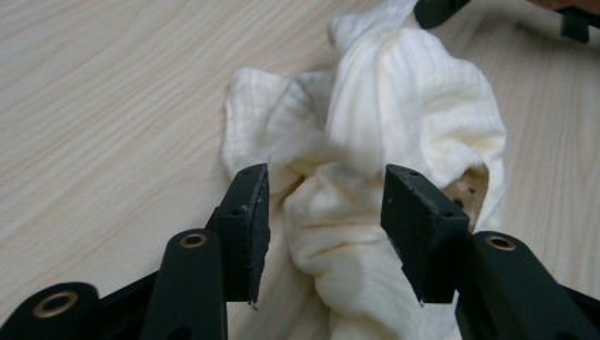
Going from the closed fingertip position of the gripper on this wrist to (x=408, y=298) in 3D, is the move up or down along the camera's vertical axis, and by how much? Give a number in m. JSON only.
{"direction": "down", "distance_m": 0.033}

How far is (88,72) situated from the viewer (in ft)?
0.587

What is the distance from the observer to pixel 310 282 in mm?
132

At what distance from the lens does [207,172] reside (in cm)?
15.4

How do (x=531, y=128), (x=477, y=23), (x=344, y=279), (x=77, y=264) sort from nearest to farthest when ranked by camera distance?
(x=344, y=279) < (x=77, y=264) < (x=531, y=128) < (x=477, y=23)

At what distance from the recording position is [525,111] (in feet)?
0.685

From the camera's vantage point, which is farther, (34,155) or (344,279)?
(34,155)

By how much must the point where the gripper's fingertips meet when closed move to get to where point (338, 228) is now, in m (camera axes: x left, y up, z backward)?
(-0.004, -0.013, 0.006)

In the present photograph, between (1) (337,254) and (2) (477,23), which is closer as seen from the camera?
(1) (337,254)

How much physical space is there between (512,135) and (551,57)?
0.362ft

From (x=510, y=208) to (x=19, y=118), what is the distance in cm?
26.2

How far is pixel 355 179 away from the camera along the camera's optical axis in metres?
0.103

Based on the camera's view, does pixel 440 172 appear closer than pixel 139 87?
Yes

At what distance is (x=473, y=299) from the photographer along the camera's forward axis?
0.213ft

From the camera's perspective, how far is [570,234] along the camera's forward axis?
0.161m

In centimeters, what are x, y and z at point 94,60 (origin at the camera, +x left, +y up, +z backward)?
(12.5, 6.7, -18.5)

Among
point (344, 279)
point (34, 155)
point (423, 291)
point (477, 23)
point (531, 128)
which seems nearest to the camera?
point (423, 291)

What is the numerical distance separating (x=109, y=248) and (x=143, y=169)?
4.0cm

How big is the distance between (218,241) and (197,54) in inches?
6.52

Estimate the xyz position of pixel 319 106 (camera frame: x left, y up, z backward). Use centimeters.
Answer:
(-0.8, 2.8, -13.7)

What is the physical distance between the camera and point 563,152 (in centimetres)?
19.2

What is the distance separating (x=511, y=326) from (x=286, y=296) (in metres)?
0.093

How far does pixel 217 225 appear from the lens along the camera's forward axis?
0.071m

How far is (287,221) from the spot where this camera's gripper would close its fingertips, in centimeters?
2.7

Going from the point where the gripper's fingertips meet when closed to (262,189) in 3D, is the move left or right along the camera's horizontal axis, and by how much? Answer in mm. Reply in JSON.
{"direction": "left", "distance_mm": 21}

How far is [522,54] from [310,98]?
208 mm

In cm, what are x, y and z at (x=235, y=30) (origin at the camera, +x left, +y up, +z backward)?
(4.6, 9.9, -21.6)
